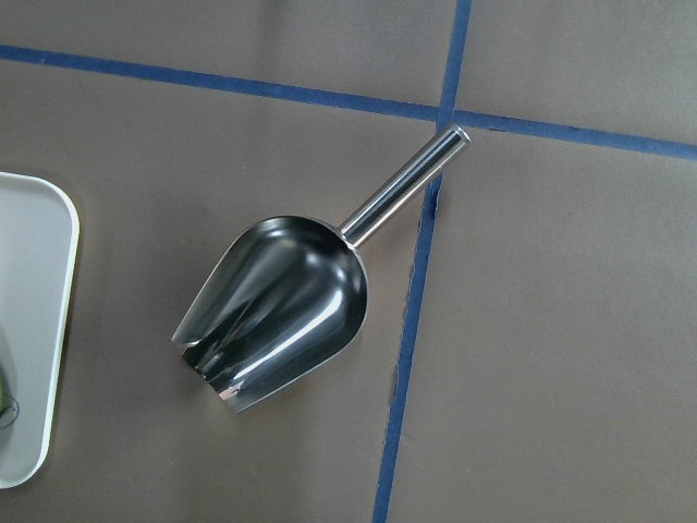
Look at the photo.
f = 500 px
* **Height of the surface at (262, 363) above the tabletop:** 0.025 m
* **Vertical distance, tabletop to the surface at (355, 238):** 0.044 m
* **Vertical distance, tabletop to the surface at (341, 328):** 0.031 m
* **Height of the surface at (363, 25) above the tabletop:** 0.000 m
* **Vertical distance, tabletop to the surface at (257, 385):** 0.022 m
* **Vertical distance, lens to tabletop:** 0.356 m
